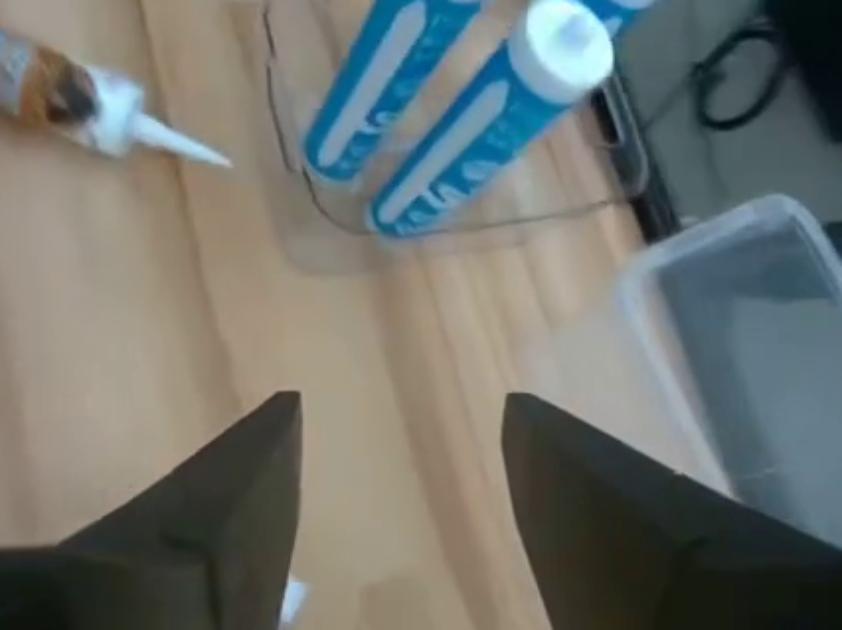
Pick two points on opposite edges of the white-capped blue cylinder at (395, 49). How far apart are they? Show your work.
True size ≈ 4.4 cm
Endpoints: (364, 26), (429, 74)
Apparent size = √((429 - 364)² + (74 - 26)²) = 81 px
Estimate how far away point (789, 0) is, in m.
2.041
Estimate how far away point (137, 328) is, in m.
0.413
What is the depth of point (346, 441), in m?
0.437
